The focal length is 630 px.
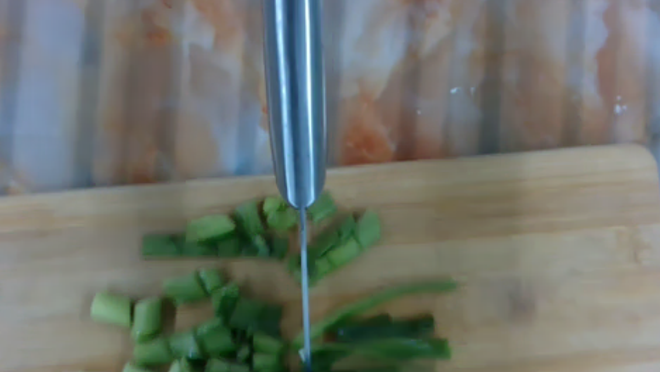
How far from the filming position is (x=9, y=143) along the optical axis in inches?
12.50

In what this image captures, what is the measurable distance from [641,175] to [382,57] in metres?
0.135

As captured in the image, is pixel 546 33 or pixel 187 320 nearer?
pixel 187 320

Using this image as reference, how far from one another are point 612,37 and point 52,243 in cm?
29.1

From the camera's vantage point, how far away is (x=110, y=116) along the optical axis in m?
0.319

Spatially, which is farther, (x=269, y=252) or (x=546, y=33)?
(x=546, y=33)

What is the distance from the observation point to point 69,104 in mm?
319

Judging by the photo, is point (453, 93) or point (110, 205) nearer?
point (110, 205)

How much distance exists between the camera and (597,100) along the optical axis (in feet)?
1.056

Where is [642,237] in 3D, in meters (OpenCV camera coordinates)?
(0.145, 0.024, 0.300)

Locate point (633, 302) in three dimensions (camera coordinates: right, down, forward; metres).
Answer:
(0.141, 0.054, 0.298)

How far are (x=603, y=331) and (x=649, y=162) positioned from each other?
8.2 centimetres

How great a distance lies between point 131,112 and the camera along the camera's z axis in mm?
319

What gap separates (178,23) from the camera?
12.71 inches

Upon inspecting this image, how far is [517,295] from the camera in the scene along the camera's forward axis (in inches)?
11.71

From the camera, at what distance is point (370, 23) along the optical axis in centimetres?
32.4

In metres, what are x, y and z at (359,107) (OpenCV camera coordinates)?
(0.015, -0.039, 0.320)

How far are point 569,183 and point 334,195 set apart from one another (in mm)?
110

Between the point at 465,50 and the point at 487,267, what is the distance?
109mm

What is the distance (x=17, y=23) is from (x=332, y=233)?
191mm

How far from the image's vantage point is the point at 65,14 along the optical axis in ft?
1.058
